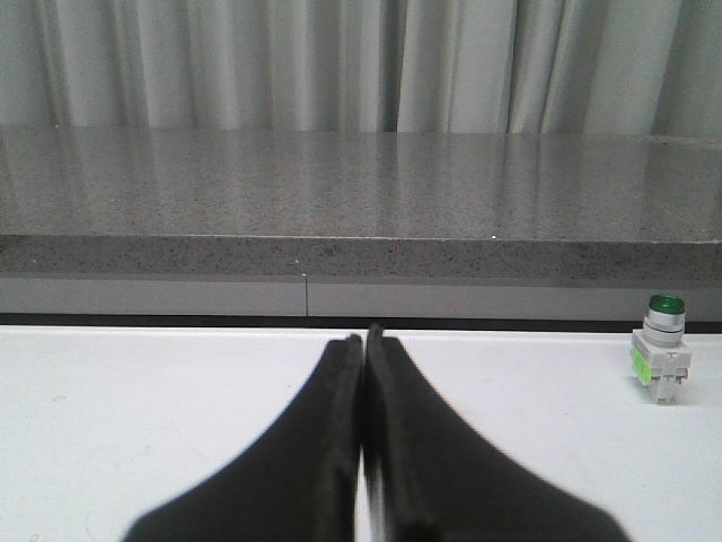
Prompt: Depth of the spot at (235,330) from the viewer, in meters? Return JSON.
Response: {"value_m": 0.547}

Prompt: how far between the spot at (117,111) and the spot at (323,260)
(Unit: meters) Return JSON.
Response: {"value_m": 0.836}

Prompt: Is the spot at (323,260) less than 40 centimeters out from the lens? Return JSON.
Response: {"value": false}

